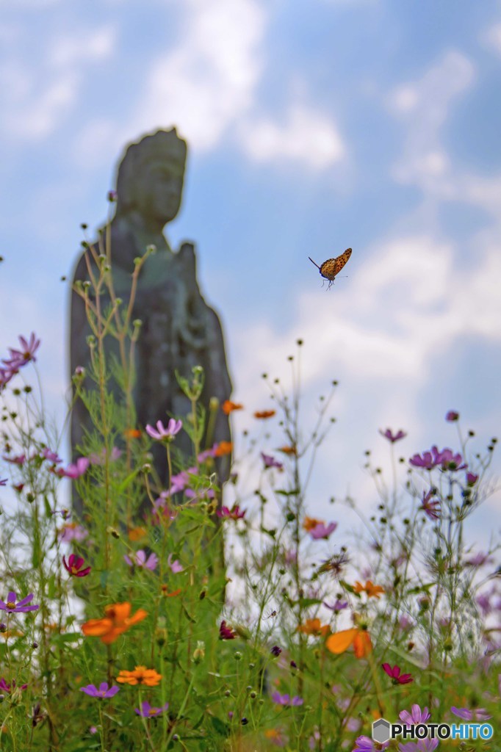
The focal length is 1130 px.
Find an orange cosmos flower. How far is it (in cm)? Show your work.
Position in the image: (113, 623)
Opposite edges: (84, 634), (144, 609)
Apparent size = sqrt((144 - 84)**2 + (634 - 609)**2) = 65 px
True size ~ 5.8 cm
Distance from the camera = focal length * true size / apparent size = 1130 * 5.8 / 65 = 100.8 cm
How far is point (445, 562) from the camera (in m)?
1.40
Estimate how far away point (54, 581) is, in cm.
148.9
